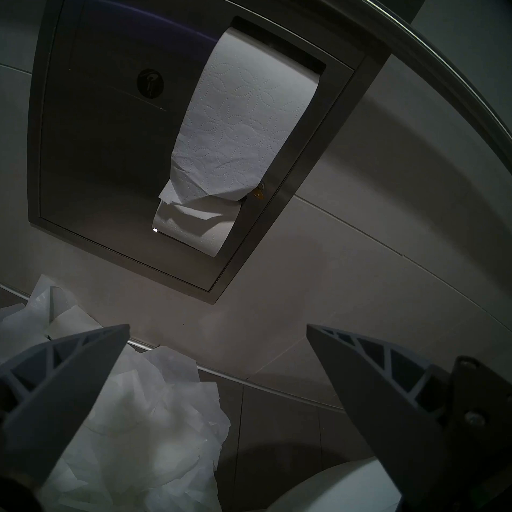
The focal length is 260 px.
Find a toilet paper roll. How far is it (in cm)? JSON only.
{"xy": [251, 98], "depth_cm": 27.5}
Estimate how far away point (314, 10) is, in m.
0.246
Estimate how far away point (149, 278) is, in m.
0.571
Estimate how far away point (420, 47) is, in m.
0.203
